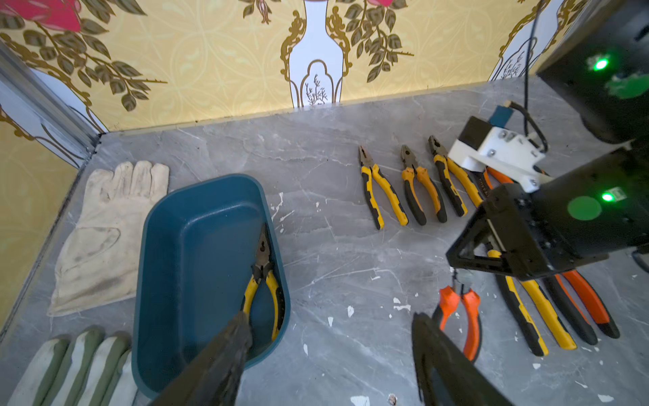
- Hit the cream glove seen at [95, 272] from its right side, as seen in the image: would it move toward the picture's middle?
= no
- If you had to nudge the cream glove out of the gripper's reach, which direction, left or right, in the camera frame would you nudge it?
= left
